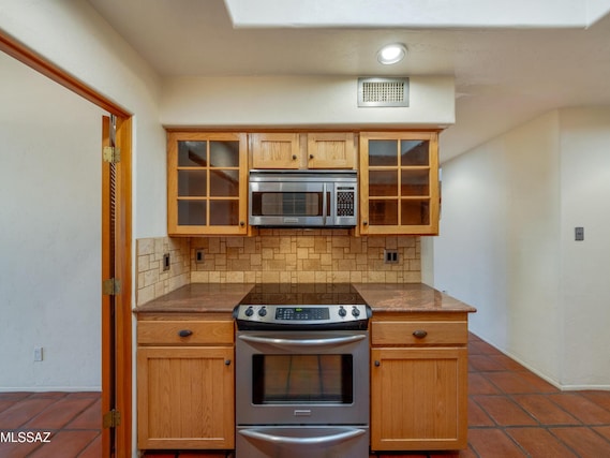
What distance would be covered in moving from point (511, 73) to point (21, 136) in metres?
3.62

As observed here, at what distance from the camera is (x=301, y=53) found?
5.54 feet

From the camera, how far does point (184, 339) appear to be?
163 centimetres

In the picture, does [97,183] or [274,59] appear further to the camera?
[97,183]

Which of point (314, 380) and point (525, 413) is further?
point (525, 413)

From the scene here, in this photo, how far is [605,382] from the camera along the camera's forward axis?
247 centimetres

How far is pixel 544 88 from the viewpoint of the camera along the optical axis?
6.91ft

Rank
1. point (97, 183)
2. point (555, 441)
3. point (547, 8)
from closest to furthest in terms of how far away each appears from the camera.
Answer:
point (547, 8) → point (555, 441) → point (97, 183)

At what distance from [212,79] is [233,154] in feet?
1.68

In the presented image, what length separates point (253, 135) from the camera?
202cm

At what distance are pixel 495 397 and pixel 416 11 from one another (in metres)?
2.77

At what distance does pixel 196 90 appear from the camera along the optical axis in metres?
1.95

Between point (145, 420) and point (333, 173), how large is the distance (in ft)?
6.18

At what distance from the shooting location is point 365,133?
2.02 meters

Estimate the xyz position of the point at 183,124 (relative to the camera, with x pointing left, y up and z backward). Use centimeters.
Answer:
(83, 71, -196)

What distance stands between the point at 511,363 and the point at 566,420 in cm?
88

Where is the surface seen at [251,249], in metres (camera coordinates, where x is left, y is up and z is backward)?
(0.44, -0.17, -2.34)

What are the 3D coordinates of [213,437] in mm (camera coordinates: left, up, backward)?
(522, -1185, -1632)

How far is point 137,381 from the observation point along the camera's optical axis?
1626 millimetres

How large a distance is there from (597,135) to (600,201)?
55cm

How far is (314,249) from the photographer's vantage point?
2347 mm

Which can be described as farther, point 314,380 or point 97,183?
point 97,183

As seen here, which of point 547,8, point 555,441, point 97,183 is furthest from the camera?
point 97,183
